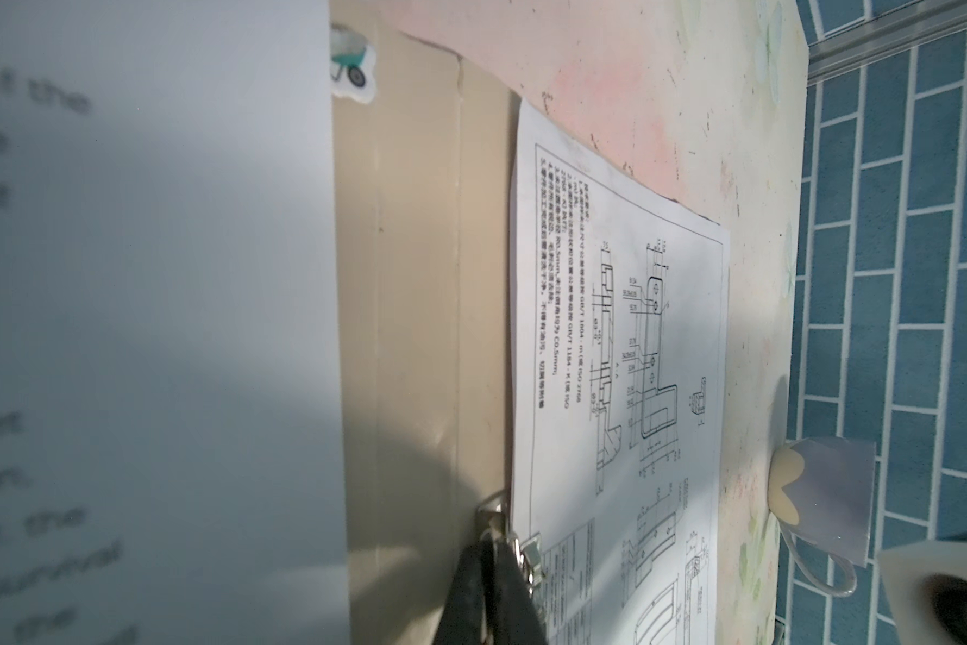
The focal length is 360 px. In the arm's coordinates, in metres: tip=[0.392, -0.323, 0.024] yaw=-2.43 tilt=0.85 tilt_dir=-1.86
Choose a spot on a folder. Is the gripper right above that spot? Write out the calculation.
Folder: pixel (418, 276)
Where the gripper would land: (468, 548)
Error right in the image ≈ -0.014 m
Error up in the image ≈ 0.066 m
Image right, in the arm's axes = (cos(yaw), sin(yaw)) = (cos(-2.43), sin(-2.43)) = (-0.757, -0.653)
Image up, in the arm's axes = (-sin(yaw), cos(yaw)) = (0.653, -0.757)
Move = error right × image right + error up × image up = -0.014 × (-0.757, -0.653) + 0.066 × (0.653, -0.757) = (0.054, -0.041) m
Target = tip + move = (0.392, -0.323) + (0.054, -0.041) = (0.446, -0.364) m
Length of the move = √(0.054² + (-0.041)²) = 0.068 m
Lined up (within 0.02 m)? 0.068 ≥ 0.02, so no
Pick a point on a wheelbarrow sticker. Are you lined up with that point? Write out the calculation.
Wheelbarrow sticker: pixel (352, 61)
Where the gripper would land: (468, 548)
Error right in the image ≈ -0.030 m
Error up in the image ≈ 0.105 m
Image right, in the arm's axes = (cos(yaw), sin(yaw)) = (cos(-2.43), sin(-2.43)) = (-0.757, -0.653)
Image up, in the arm's axes = (-sin(yaw), cos(yaw)) = (0.653, -0.757)
Move = error right × image right + error up × image up = -0.030 × (-0.757, -0.653) + 0.105 × (0.653, -0.757) = (0.091, -0.060) m
Target = tip + move = (0.392, -0.323) + (0.091, -0.060) = (0.483, -0.383) m
Length of the move = √(0.091² + (-0.060)²) = 0.109 m
Lined up (within 0.02 m)? 0.109 ≥ 0.02, so no
